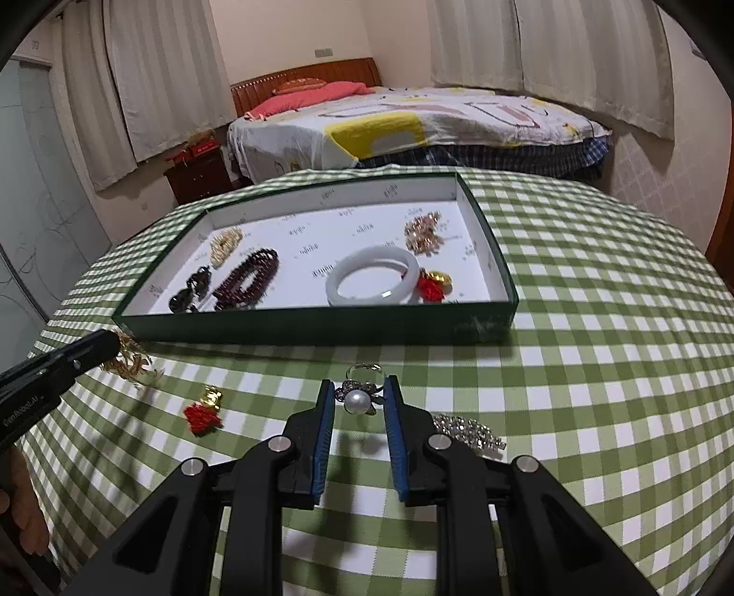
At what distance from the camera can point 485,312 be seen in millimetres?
146

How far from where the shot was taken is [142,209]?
1.88 metres

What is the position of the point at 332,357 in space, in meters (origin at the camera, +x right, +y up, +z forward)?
(-0.021, -0.036, 0.176)

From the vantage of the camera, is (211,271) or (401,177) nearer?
(211,271)

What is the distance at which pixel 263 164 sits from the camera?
3.490ft

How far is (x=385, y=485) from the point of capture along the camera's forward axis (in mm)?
114

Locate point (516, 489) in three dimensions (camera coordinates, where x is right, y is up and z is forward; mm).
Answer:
(41, -50, 57)

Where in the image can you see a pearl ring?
(356, 400)

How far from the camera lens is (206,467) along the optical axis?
0.06 m

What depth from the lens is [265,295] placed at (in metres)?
0.23

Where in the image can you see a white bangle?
(374,281)

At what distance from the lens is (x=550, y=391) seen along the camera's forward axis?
134mm

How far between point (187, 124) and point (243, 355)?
97.98 inches

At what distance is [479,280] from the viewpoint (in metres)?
0.21

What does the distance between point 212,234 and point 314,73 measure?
2.53m

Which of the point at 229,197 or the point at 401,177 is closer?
the point at 401,177

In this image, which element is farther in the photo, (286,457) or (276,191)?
(276,191)

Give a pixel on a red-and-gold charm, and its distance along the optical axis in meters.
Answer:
(206,411), 0.144 meters

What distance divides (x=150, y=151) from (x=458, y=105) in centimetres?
222.9

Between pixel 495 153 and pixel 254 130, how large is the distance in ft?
3.42
